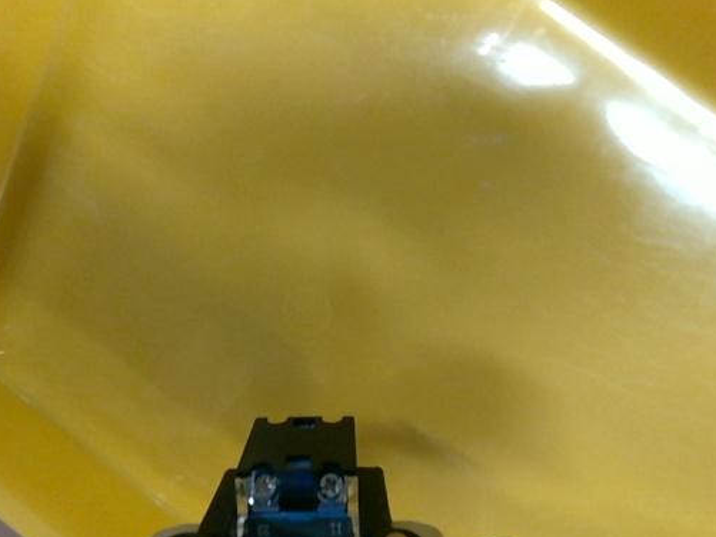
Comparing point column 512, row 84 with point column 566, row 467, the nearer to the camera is point column 512, row 84.
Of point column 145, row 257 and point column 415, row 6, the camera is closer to point column 415, row 6.
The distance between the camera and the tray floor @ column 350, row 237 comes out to 16.5 cm.
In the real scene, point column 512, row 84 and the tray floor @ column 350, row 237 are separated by 6.0 cm, point to point.
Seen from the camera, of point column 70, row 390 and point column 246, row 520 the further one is point column 70, row 390.
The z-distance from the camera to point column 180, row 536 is 11.5 cm.
